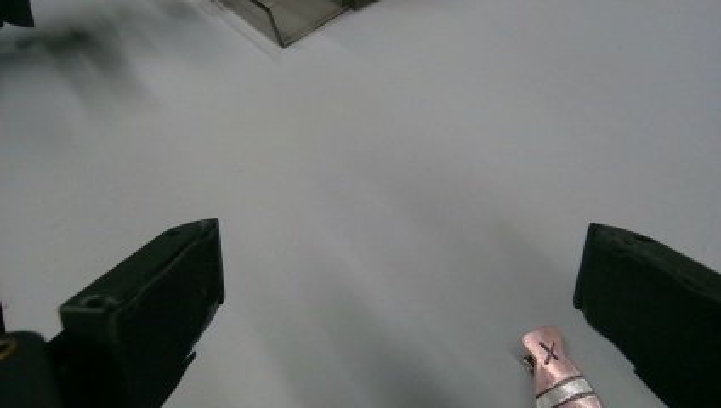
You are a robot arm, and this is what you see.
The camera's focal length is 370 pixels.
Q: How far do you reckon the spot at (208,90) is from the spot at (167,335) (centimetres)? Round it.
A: 24 cm
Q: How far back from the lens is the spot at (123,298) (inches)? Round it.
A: 2 in
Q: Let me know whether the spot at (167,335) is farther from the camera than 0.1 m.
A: No
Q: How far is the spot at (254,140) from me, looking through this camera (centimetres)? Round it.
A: 23 cm
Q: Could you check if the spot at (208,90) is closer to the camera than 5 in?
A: No
